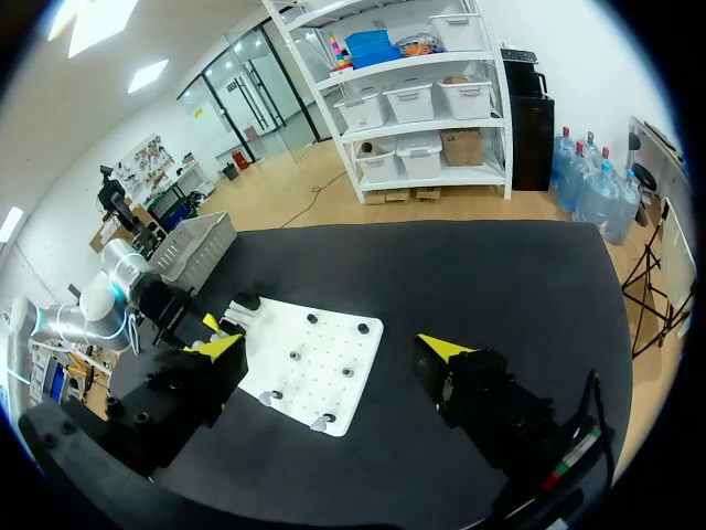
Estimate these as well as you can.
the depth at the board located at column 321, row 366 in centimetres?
27.6
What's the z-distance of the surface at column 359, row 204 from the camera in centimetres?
187.8
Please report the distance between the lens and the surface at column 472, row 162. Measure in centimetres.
137.0
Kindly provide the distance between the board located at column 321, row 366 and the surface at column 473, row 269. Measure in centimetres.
24.2
